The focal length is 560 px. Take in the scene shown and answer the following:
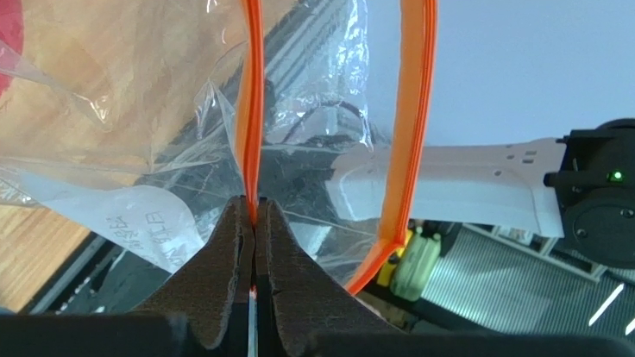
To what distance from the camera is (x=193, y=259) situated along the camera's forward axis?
3.84 inches

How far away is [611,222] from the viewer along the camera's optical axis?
388 millimetres

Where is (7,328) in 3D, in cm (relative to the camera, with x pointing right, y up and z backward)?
(-1.8, -0.9, -3.2)

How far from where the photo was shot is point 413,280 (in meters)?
4.236

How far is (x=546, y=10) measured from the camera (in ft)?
2.187

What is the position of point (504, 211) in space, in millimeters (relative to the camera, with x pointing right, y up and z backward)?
(138, -24, -441)

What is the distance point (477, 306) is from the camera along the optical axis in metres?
4.270

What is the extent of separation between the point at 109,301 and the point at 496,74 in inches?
21.98

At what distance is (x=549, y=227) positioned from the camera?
0.422 meters

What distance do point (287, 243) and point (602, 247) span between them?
0.357 meters

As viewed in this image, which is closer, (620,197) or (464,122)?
(620,197)

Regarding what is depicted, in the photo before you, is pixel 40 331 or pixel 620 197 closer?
pixel 40 331

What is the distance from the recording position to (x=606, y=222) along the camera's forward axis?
39.0 centimetres

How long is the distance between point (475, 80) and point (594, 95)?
143 mm

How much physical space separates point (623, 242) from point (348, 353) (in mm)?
411

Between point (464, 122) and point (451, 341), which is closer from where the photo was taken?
point (451, 341)

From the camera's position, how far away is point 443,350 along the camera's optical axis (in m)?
0.034
